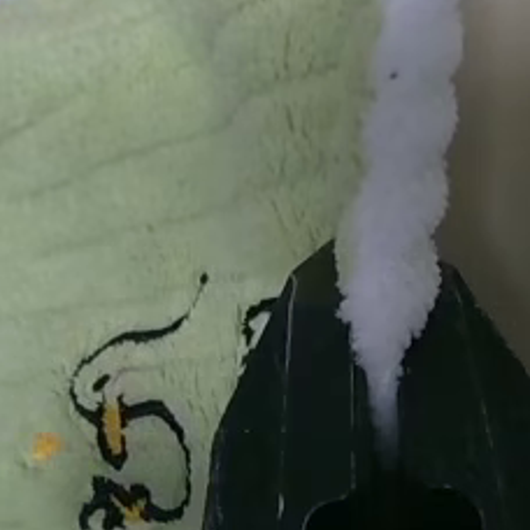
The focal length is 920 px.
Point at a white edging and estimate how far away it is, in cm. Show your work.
Location: (412, 177)
Edges: (370, 100), (455, 110)
Apparent size = √((455 - 370)² + (110 - 100)²) = 86 px
True size ≈ 1.1 cm
Distance = focal length · true size / apparent size = 920 · 1.1 / 86 = 11.8 cm
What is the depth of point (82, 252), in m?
0.163
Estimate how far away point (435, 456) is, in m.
0.086
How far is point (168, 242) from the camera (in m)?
0.152
